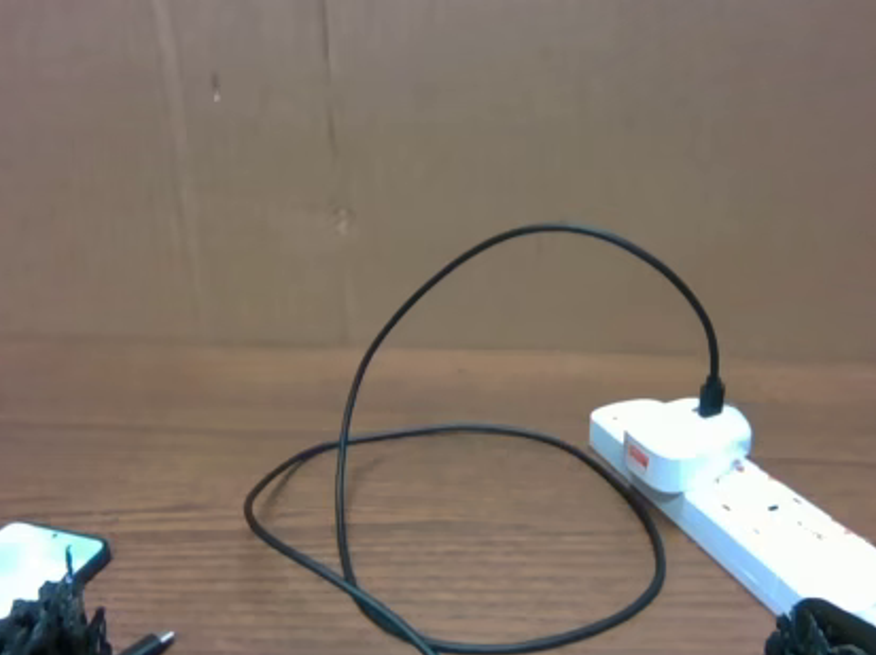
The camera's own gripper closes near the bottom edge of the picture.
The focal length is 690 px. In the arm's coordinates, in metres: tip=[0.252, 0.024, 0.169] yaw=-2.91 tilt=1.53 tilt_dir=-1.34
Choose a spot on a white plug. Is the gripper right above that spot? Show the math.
White plug: pixel (777, 541)
Spot straight below the gripper: below the picture
Gap right in the picture ≈ 0.160 m
Gap up in the picture ≈ 0.206 m
Picture right, in the arm's axes = (cos(yaw), sin(yaw)) = (cos(-2.91), sin(-2.91)) = (-0.973, -0.230)
Picture up, in the arm's axes = (-sin(yaw), cos(yaw)) = (0.230, -0.973)
Move = gap right × picture right + gap up × picture up = 0.160 × (-0.973, -0.230) + 0.206 × (0.230, -0.973) = (-0.108, -0.237) m
Goal = tip + move = (0.252, 0.024) + (-0.108, -0.237) = (0.144, -0.213) m
Distance to move = √((-0.108)² + (-0.237)²) = 0.260 m
Lined up (within 0.02 m)? 0.260 ≥ 0.02, so no
